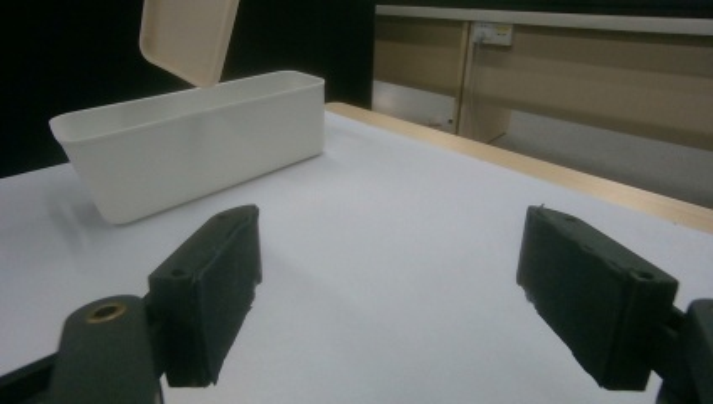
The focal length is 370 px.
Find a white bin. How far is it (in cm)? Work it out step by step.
Location: (158, 148)
Endpoints: (78, 171), (323, 123)
Span in pixels = sqrt((323 - 78)^2 + (171 - 123)^2) = 250 px
Actual span: about 25.2 cm
Distance = focal length * actual span / span in pixels = 370 * 25.2 / 250 = 37.3 cm
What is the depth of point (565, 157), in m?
2.015
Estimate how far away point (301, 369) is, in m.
0.223
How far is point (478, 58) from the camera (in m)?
1.704
